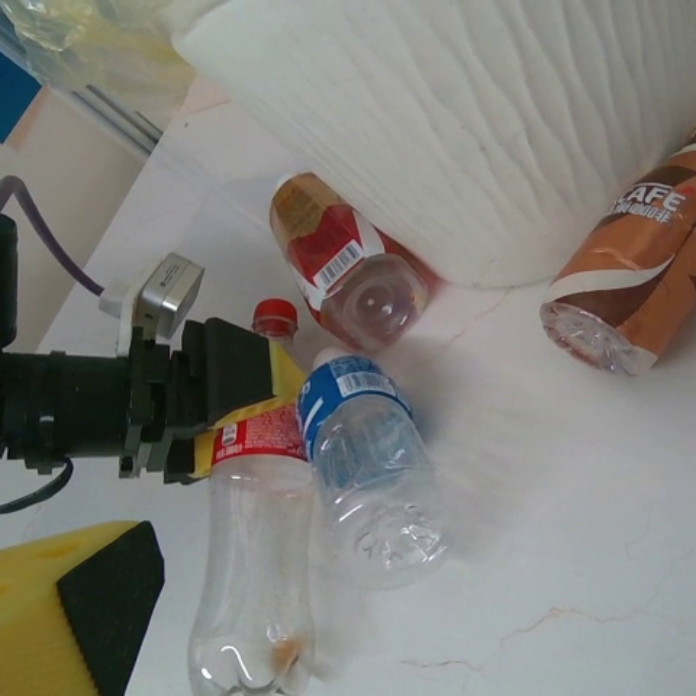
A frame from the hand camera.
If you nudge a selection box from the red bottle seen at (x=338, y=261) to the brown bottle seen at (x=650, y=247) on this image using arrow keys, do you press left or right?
right
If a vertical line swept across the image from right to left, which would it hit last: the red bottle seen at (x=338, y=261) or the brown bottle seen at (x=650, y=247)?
the red bottle
